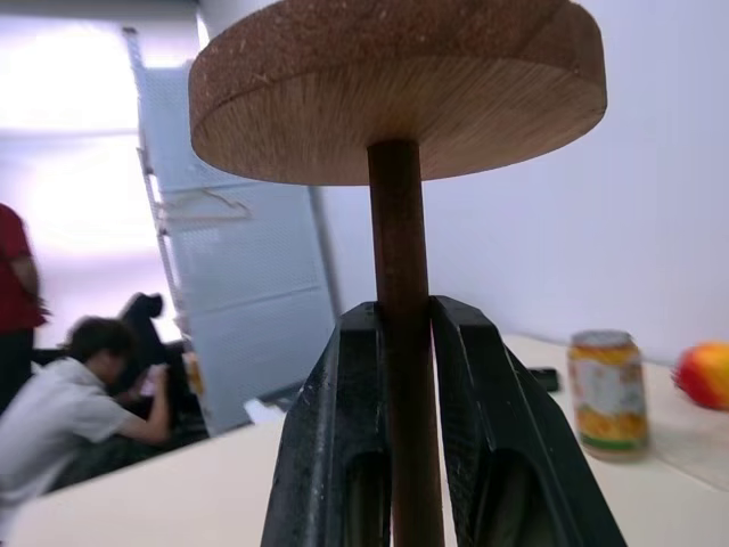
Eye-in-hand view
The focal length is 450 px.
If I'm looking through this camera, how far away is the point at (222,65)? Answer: Around 7.5 centimetres.
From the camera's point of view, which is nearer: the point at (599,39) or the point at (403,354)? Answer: The nearer one is the point at (599,39).
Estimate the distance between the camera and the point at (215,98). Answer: Maybe 7.8 centimetres.
